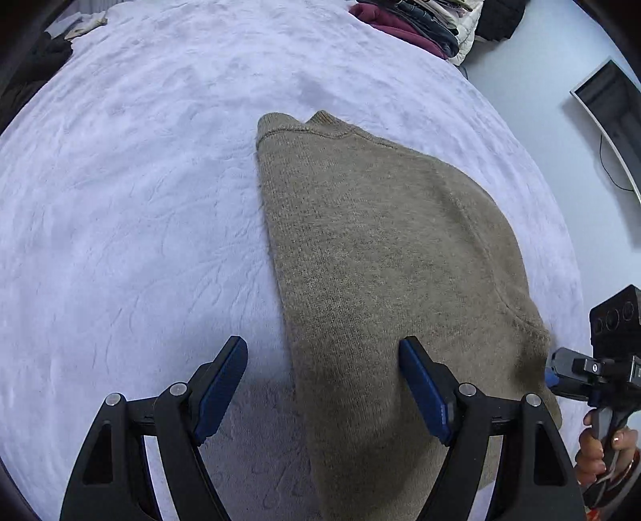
**Question:** Need the camera-distance difference: point (x=448, y=194) minus point (x=368, y=303). (Unit: centimetres) Roughly is fine. Digits only.
**Answer:** 6

**Question:** How far into the scene is point (x=388, y=230), counting from the camera? (Unit: centimetres) Roughly is fine. Digits only.
**Answer:** 17

**Question:** distance the lavender bedspread at (x=132, y=207) and point (x=404, y=170)
(Unit: centimetres) Roughly is fine. Digits only.
**Answer:** 24

**Question:** Give the depth of the lavender bedspread at (x=132, y=207) relative to the camera. (Unit: centimetres) Roughly is fine. Digits only.
**Answer:** 15

